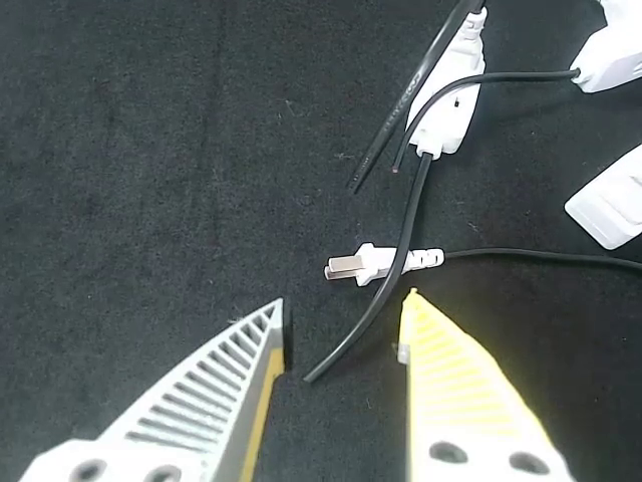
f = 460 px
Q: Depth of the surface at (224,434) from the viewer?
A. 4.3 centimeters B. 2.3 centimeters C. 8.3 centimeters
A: C
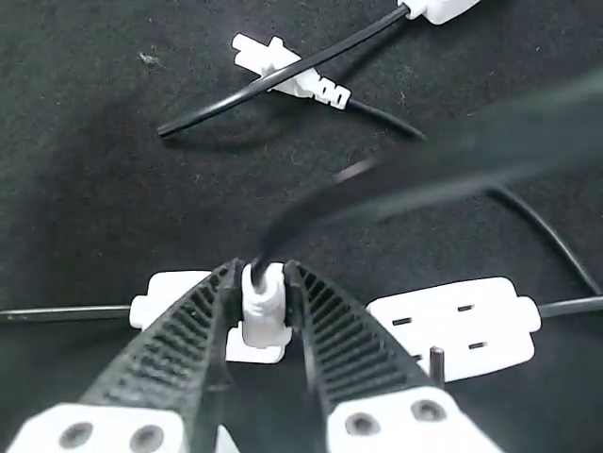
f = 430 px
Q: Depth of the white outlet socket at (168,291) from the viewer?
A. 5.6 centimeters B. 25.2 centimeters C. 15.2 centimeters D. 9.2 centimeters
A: C
